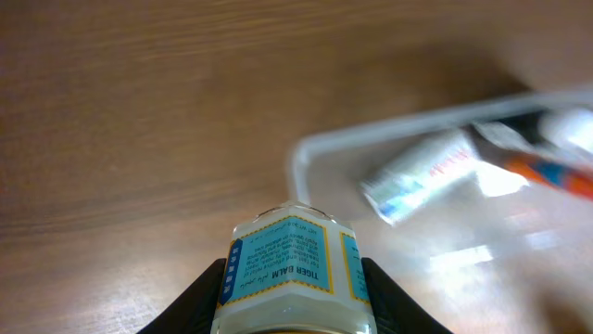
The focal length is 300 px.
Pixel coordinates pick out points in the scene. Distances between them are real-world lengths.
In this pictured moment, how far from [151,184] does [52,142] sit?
111 mm

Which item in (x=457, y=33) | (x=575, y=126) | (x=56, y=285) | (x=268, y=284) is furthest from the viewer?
(x=56, y=285)

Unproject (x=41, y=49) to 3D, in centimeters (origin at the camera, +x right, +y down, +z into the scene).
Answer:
(-25.7, -11.8, 29.9)

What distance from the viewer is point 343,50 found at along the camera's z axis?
31.9 cm

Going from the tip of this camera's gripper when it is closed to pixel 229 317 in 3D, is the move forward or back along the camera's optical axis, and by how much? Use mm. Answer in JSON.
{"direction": "back", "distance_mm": 26}

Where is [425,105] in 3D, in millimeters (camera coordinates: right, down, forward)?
(145, -70, 338)

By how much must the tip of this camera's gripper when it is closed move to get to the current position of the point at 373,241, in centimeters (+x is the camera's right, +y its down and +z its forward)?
(9.6, 5.8, 27.7)

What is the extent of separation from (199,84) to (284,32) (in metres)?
0.104

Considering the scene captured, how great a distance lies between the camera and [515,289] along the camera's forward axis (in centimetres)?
40.6

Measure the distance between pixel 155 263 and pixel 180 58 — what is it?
0.238m

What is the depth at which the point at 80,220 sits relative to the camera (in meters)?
0.340

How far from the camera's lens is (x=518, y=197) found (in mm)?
373

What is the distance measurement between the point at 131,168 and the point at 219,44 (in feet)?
0.545

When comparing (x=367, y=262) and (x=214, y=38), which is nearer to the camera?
(x=367, y=262)

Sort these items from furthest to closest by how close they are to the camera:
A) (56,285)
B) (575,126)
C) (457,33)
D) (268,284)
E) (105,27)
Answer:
(56,285), (457,33), (105,27), (575,126), (268,284)

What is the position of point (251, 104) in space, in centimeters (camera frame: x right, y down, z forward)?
(-5.0, -6.8, 32.5)

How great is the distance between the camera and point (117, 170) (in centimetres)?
33.1

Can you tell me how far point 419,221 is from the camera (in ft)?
1.217

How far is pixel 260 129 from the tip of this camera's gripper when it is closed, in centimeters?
25.2

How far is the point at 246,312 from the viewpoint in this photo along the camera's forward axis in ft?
0.219

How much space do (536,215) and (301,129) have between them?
0.323 metres

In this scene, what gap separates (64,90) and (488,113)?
465mm

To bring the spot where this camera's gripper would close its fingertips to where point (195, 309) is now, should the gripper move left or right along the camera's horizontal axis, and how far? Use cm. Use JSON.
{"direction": "left", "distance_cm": 2.1}

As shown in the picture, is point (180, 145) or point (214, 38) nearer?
point (214, 38)

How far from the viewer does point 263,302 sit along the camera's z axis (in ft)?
0.217

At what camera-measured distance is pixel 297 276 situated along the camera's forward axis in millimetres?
68

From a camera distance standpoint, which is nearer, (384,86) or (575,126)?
(575,126)
